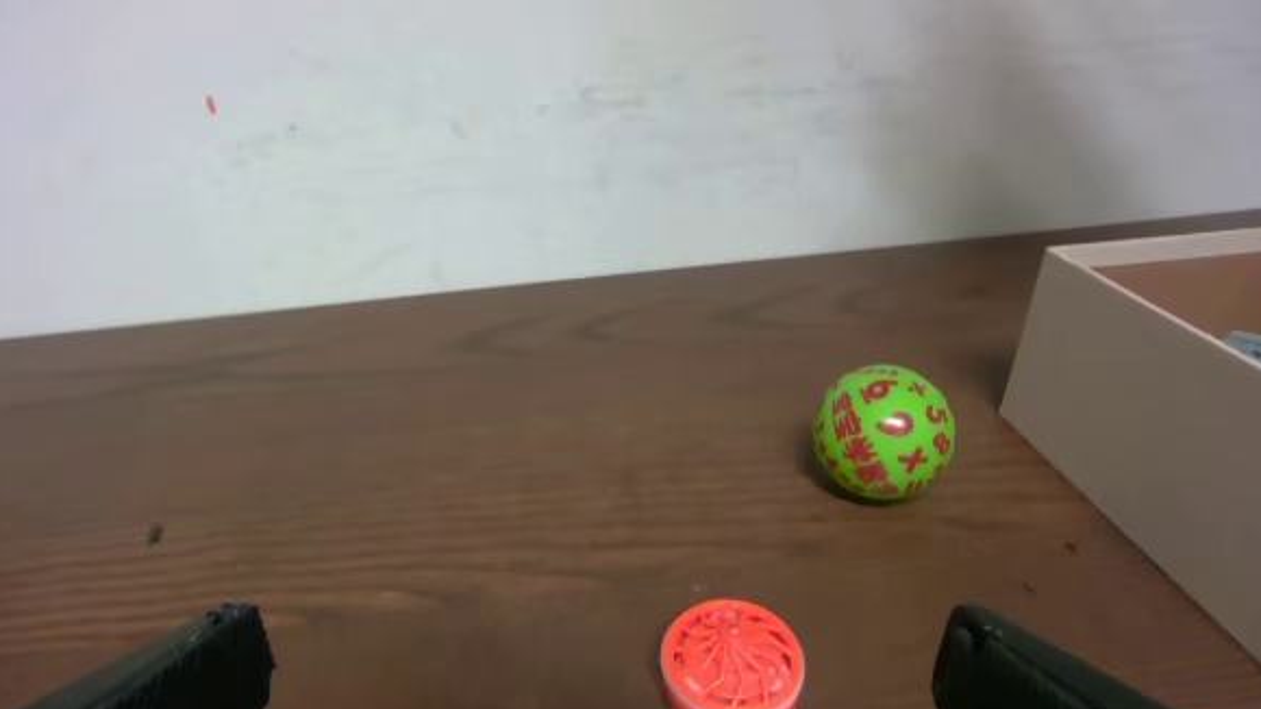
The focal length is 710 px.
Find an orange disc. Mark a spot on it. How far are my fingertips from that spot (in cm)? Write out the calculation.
Where the fingertips would meet: at (582, 643), depth ~ 9.5 cm
Orange disc: at (733, 668), depth ~ 25.4 cm
Forward = object depth - fingertip depth = 25.4 - 9.5 = 15.9 cm
Right of the fingertips ~ 5.3 cm
Down from the fingertips ~ 6.6 cm
Total distance = sqrt(forward**2 + right**2 + down**2) = sqrt(15.9**2 + 5.3**2 + 6.6**2) = 18.0 cm
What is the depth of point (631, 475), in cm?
38.8
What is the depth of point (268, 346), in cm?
54.4
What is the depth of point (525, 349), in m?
0.52
